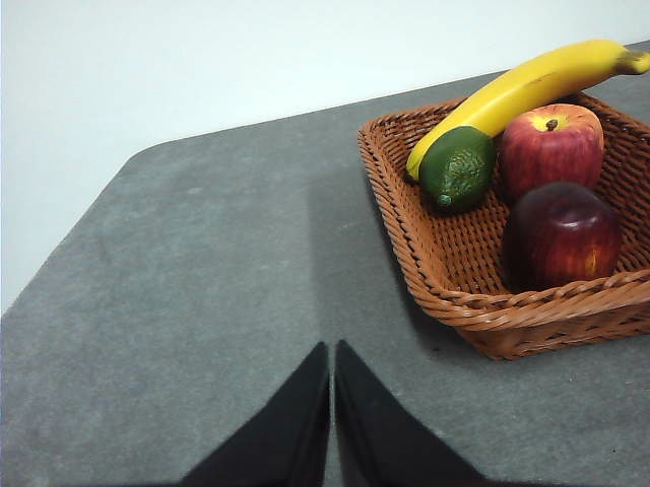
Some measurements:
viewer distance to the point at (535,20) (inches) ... 26.4
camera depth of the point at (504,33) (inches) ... 26.6
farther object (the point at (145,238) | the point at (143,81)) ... point at (143,81)
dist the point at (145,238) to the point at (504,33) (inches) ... 22.6
